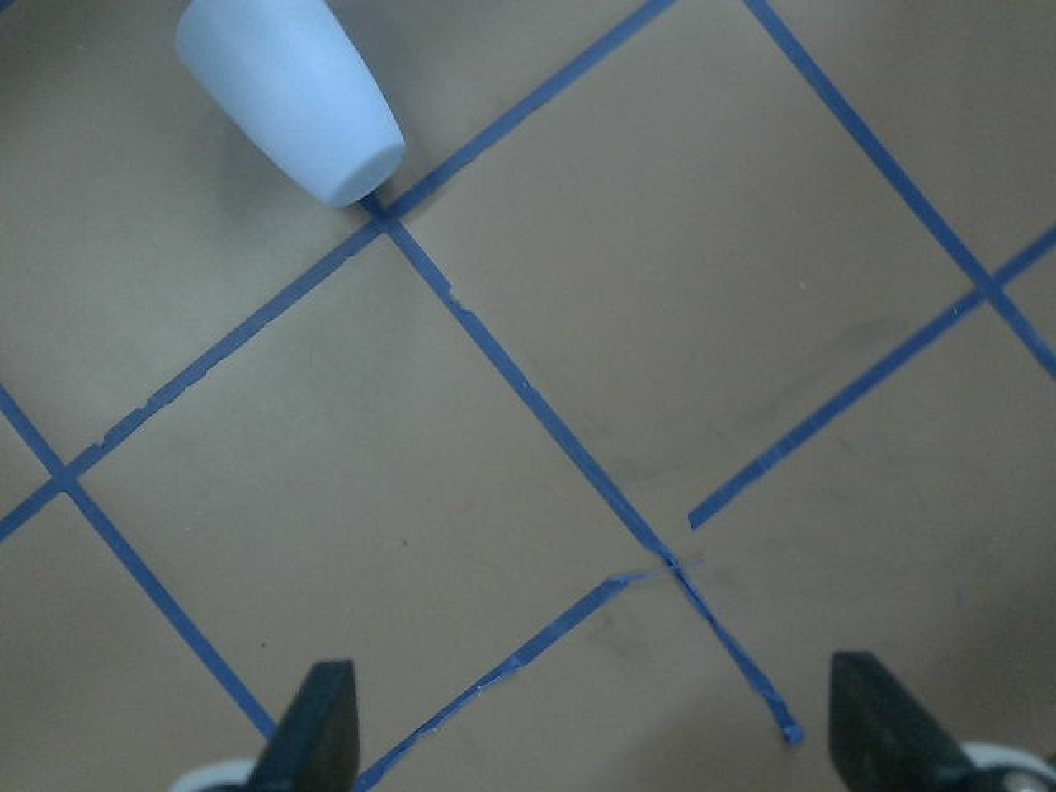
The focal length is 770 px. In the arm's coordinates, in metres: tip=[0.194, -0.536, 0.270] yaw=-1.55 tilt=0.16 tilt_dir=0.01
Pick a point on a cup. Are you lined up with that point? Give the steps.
Cup: at (276, 61)
Spot straight below the gripper: (557, 525)
Offset right in the picture ≈ -0.132 m
Offset up in the picture ≈ 0.232 m
Picture right, in the arm's axes = (cos(yaw), sin(yaw)) = (cos(-1.55), sin(-1.55)) = (0.021, -1.000)
Picture up, in the arm's axes = (-sin(yaw), cos(yaw)) = (1.000, 0.021)
Move = offset right · picture right + offset up · picture up = -0.132 · (0.021, -1.000) + 0.232 · (1.000, 0.021) = (0.229, 0.137) m
Target = tip + move = (0.194, -0.536) + (0.229, 0.137) = (0.423, -0.399) m
Length of the move = √(0.229² + 0.137²) = 0.267 m
Lined up (within 0.02 m)? 0.267 ≥ 0.02, so no
